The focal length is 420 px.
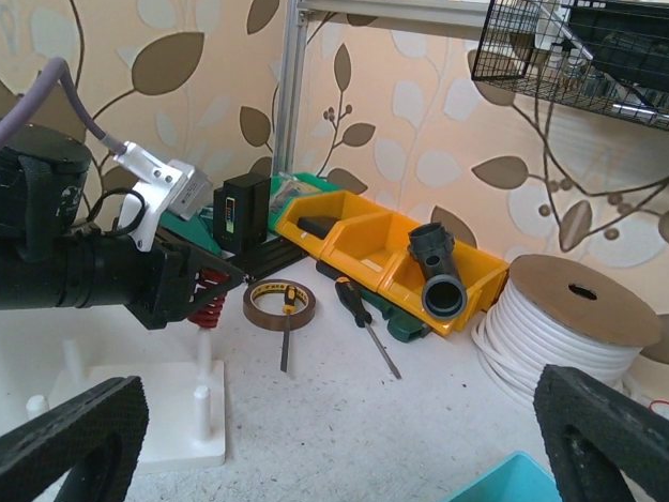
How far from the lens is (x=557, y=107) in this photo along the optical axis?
0.557 meters

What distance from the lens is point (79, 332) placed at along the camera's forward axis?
47.2 centimetres

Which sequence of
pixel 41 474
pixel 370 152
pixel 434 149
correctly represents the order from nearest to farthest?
pixel 41 474, pixel 434 149, pixel 370 152

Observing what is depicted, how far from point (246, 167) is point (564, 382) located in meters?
0.863

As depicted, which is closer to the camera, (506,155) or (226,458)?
(226,458)

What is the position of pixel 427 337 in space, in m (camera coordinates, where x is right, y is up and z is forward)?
(0.128, -0.119, 0.573)

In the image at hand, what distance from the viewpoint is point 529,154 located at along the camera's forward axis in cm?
59.2

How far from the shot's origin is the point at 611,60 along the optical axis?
38.3 cm

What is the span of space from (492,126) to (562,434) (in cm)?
60.6

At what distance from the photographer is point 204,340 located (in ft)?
1.341

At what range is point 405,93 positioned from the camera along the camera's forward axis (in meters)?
0.703

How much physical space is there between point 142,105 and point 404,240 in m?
0.506

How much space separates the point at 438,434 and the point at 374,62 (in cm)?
60.3

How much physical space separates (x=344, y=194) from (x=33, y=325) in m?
0.549

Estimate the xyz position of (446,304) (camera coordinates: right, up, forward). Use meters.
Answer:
(0.148, -0.070, 0.550)

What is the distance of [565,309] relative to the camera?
450 mm

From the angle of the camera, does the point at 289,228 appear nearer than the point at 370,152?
Yes

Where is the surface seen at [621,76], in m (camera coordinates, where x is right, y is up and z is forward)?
(0.267, 0.162, 0.385)

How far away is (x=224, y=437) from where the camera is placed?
1.232 feet

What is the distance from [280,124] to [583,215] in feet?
1.979

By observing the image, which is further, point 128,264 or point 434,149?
point 434,149

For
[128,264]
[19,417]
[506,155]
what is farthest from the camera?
[506,155]

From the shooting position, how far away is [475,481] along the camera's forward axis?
317 mm
